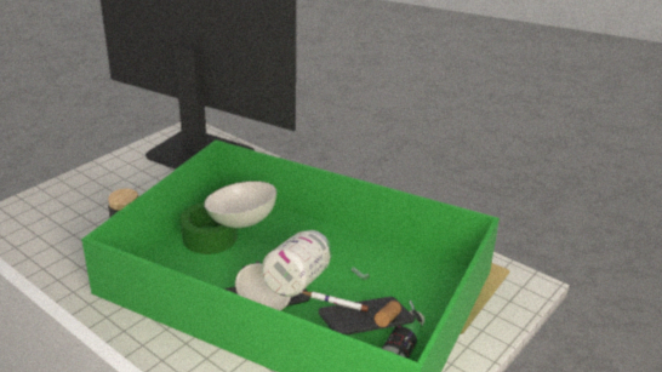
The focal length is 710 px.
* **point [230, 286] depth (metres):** 1.3
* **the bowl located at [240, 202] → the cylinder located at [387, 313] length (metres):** 0.4
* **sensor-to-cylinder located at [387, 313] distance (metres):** 1.1
